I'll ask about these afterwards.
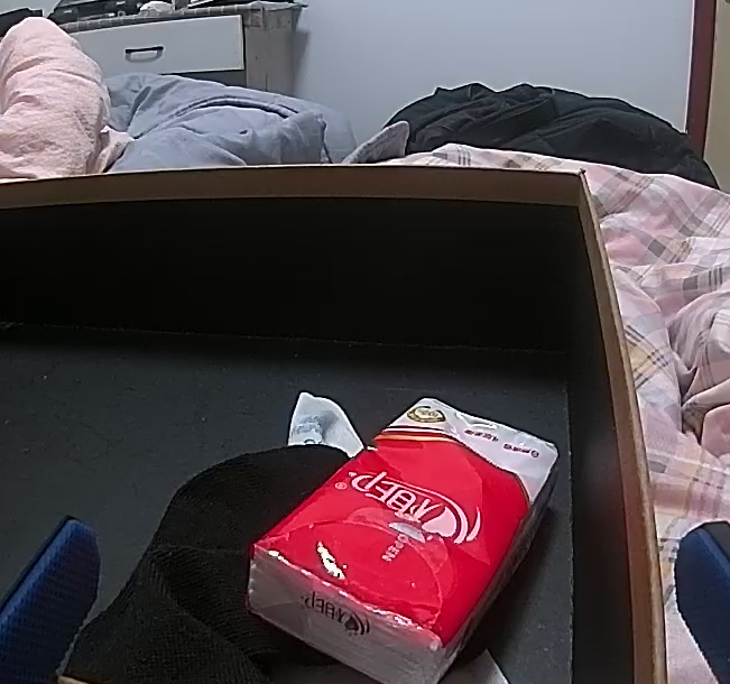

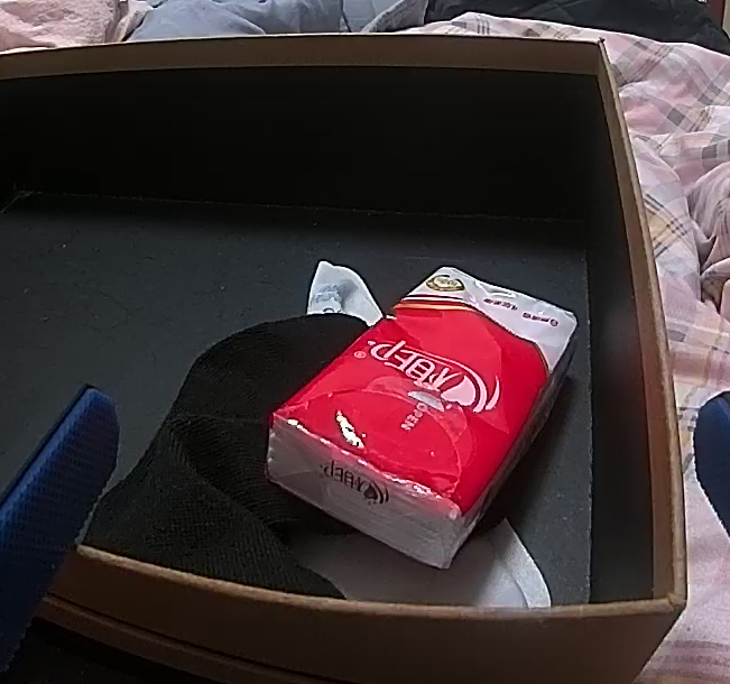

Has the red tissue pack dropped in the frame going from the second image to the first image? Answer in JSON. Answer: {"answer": "yes"}
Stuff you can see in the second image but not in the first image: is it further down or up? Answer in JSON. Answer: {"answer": "down"}
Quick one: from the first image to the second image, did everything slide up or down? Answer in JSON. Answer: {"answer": "up"}
